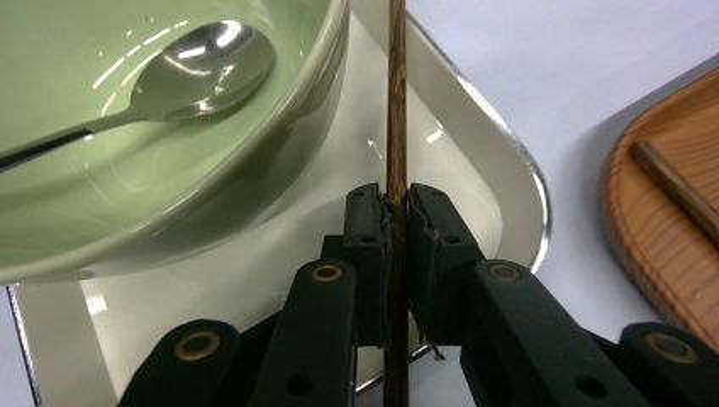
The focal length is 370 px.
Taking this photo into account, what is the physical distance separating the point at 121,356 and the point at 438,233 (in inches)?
4.33

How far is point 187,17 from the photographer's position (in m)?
0.13

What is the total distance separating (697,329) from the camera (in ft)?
0.29

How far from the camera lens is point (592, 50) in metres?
0.13

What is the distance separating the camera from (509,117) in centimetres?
12.5

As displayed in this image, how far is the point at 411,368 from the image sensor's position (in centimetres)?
10.2

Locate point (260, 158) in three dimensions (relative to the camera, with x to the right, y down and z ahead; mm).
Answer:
(-17, -8, 64)

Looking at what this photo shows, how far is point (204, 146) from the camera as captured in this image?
5.12 inches

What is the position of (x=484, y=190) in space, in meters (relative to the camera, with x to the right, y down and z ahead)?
(0.040, -0.004, 0.118)

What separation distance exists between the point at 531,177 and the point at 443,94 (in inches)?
1.55

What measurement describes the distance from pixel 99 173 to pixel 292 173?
0.08 metres

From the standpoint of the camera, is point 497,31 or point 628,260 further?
point 497,31

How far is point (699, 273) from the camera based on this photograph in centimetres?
10.0

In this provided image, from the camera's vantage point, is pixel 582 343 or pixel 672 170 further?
pixel 672 170

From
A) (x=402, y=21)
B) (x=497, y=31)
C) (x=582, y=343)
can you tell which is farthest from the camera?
(x=497, y=31)

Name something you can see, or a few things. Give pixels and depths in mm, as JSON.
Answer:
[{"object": "spoon", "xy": [204, 68], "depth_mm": 122}, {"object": "white dish", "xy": [501, 160], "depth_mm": 109}]

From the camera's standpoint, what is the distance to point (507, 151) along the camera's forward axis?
0.10m

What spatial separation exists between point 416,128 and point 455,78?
2.2 cm
